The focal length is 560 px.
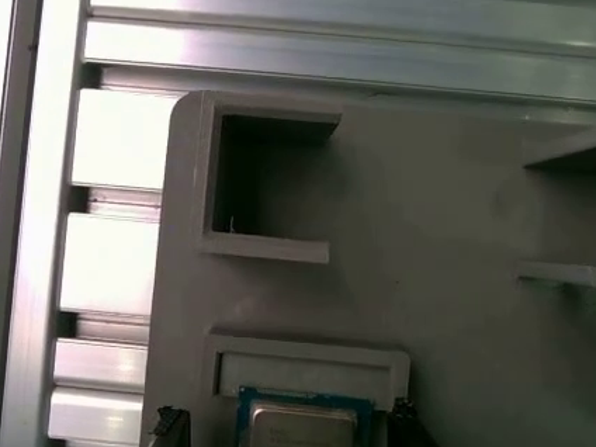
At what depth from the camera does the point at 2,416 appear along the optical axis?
0.170 metres

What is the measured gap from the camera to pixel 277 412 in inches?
6.03

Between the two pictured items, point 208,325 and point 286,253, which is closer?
point 286,253

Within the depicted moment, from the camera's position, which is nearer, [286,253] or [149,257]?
[286,253]

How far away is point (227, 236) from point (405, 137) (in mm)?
70

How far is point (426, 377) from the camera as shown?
17.0cm

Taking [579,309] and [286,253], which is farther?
[579,309]

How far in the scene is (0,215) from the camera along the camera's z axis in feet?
0.562

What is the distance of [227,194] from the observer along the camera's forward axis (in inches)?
5.90

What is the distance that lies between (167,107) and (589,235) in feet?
0.444

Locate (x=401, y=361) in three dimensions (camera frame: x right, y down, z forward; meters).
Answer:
(0.029, 0.039, 0.159)

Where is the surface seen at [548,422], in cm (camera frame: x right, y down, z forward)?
(7.5, 5.9, 17.3)

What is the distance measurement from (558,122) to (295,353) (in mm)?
111

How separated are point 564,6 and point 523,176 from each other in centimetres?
6.0

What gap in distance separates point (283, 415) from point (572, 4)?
157 millimetres

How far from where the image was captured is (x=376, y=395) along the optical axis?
16.0cm

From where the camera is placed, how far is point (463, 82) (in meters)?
0.179

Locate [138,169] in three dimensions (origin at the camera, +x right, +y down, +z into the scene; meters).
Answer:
(-0.051, -0.017, 0.173)

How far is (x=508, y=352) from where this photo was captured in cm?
17.2

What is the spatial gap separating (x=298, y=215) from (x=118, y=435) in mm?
89

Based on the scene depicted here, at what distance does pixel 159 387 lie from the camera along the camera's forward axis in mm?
165
